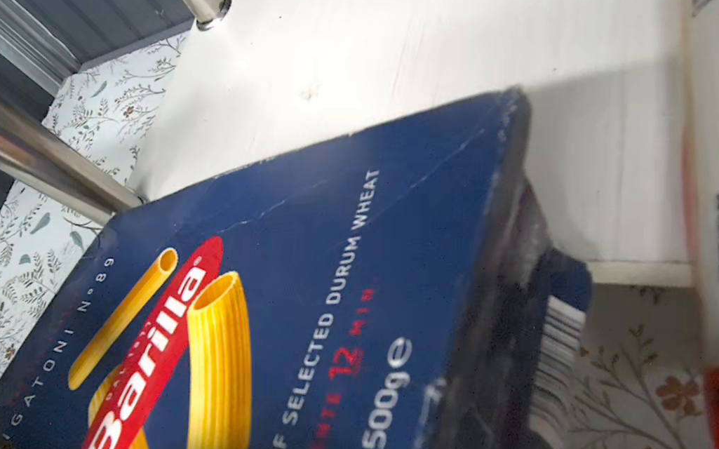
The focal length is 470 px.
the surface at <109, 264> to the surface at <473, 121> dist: 15.1cm
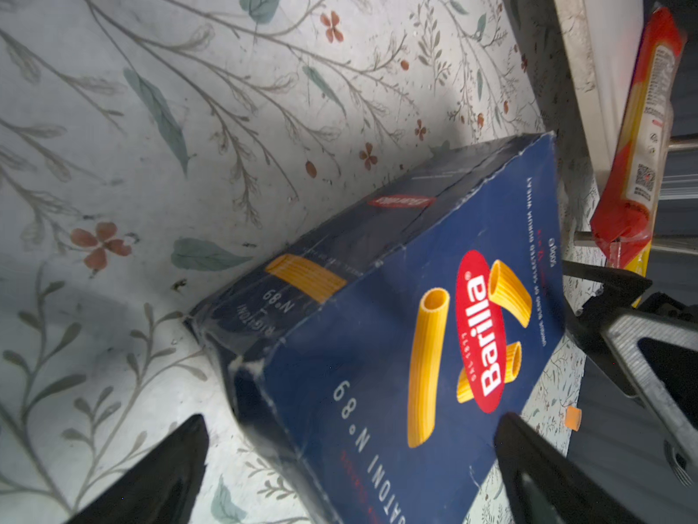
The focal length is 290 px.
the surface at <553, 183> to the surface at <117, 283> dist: 22.4cm
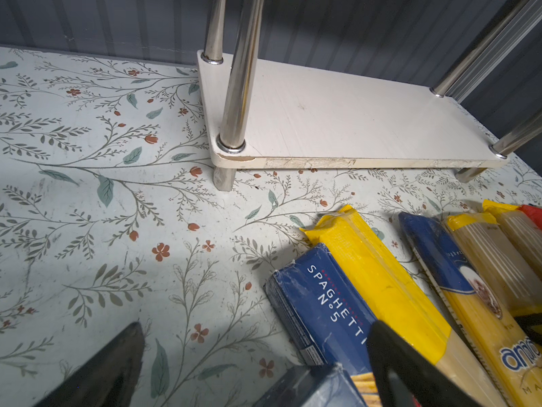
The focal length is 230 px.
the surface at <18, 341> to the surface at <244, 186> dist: 23.3cm
